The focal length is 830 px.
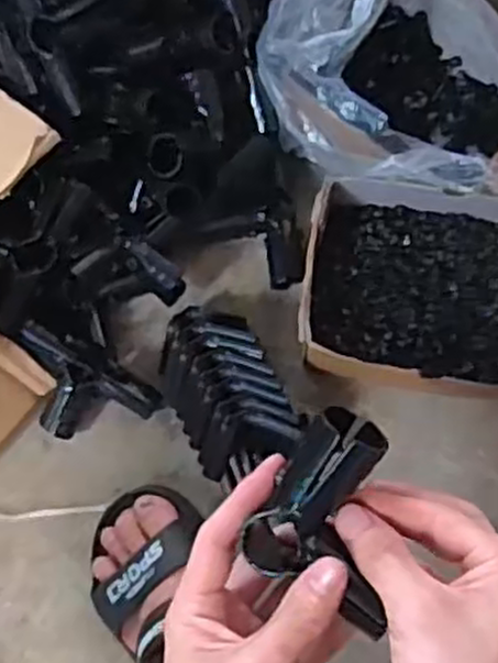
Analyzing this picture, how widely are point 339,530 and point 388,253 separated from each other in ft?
1.201

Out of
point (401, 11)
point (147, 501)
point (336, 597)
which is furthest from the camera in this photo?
point (401, 11)

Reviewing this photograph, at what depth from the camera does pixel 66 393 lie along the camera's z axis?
696mm

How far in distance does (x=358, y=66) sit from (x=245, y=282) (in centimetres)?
21.7

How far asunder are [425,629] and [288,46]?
476mm

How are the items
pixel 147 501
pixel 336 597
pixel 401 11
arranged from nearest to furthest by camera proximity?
pixel 336 597 < pixel 147 501 < pixel 401 11

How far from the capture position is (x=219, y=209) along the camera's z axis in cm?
69.5

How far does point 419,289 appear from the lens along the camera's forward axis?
68.9cm

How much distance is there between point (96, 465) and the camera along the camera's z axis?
729 millimetres

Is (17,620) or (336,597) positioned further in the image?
(17,620)

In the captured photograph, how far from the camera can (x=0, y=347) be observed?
66.6cm

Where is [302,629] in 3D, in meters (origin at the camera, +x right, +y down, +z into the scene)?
(0.024, 0.130, 0.355)

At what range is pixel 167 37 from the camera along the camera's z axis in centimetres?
70.1

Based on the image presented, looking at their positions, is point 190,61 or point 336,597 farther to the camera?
point 190,61

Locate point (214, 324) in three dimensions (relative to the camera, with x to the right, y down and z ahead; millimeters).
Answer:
(-27, -5, 675)

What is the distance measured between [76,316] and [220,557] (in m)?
0.361

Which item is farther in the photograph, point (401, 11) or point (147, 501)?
point (401, 11)

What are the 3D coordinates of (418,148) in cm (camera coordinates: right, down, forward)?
(13.2, -14.1, 65.0)

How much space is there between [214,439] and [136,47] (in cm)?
32.3

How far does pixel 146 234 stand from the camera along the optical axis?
27.88 inches

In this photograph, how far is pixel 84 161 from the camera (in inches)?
27.83

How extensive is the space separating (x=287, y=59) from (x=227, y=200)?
12.1 cm

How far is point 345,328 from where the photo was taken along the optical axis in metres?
0.683
